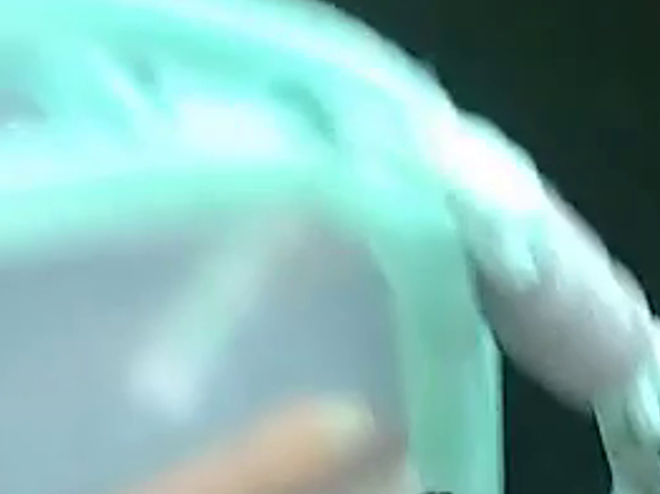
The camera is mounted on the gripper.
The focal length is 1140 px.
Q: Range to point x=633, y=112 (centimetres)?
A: Approximately 40.8 centimetres.
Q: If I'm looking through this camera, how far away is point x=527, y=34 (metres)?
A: Approximately 0.437 metres.
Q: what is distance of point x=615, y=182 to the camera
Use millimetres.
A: Approximately 391 millimetres.
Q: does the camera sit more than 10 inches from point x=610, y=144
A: Yes.
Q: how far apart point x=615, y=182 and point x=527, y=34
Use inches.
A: Approximately 3.1 inches.
